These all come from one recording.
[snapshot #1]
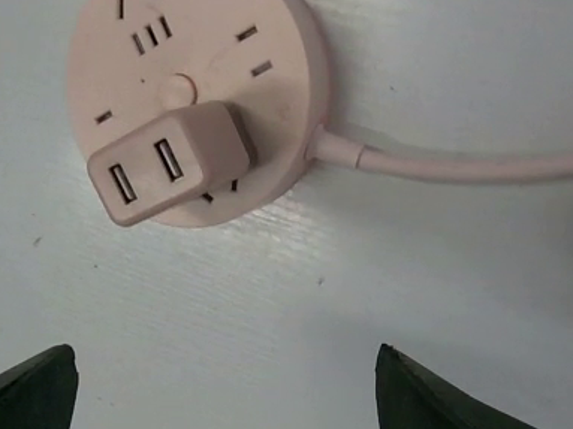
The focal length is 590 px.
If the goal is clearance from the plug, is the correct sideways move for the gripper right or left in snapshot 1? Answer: Right.
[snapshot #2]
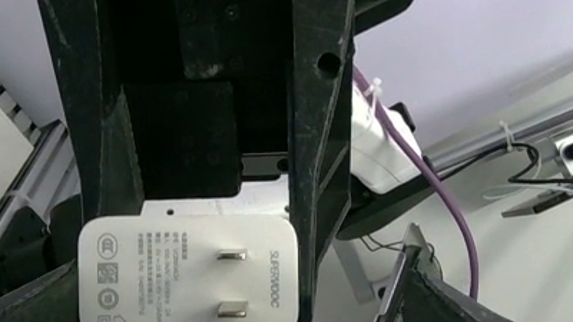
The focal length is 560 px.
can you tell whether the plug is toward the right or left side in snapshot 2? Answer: Left.
